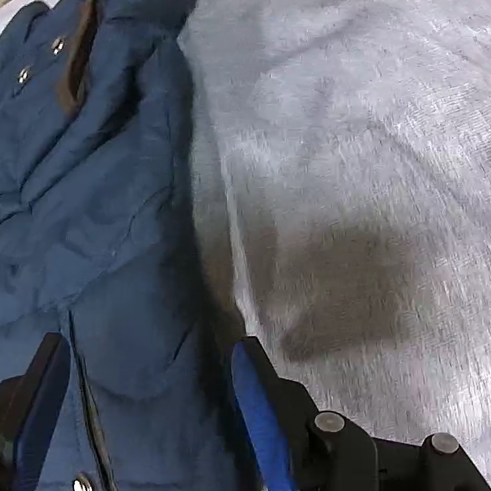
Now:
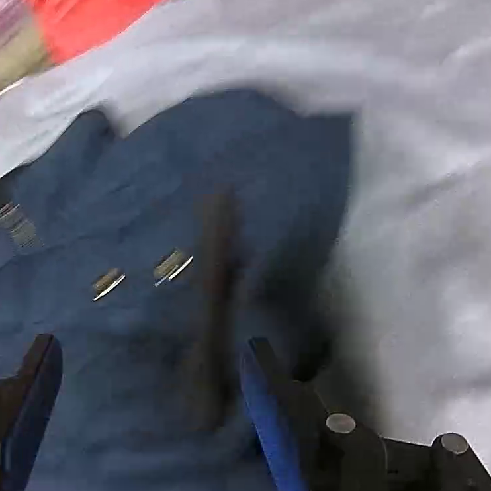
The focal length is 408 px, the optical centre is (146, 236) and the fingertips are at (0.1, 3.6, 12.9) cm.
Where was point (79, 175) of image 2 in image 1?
[19, 44]
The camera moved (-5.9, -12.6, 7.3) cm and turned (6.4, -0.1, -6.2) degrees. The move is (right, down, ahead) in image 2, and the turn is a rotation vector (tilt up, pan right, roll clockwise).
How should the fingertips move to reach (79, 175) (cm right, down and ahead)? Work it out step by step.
In image 1: (19, 44)
Lens distortion: too large to triangulate
Depth by eye ≈ 34.6 cm
Right of the camera = (x − centre x) × depth ÷ focal length = (79 − 146) × 34.6 ÷ 408 = -5.7 cm
Down from the camera = (y − centre y) × depth ÷ focal length = (175 − 236) × 34.6 ÷ 408 = -5.2 cm
From the fingertips = (right, down, depth) − fingertips = (-5.7, -5.2, 34.6) − (0.1, 3.6, 12.9) = (-5.8, -8.8, 21.7) cm
If I closed now, would that point be between the fingertips? no
